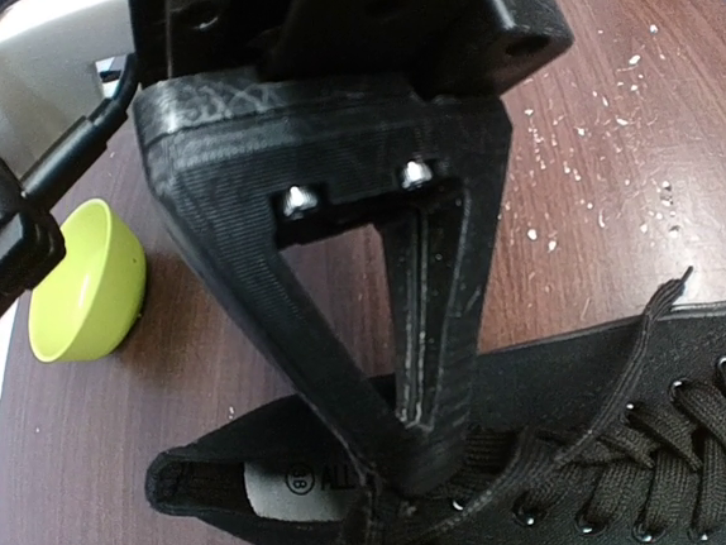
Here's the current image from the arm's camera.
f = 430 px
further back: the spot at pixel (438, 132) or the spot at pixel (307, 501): The spot at pixel (307, 501).
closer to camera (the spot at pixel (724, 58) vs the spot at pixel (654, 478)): The spot at pixel (654, 478).
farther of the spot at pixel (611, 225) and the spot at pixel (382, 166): The spot at pixel (611, 225).
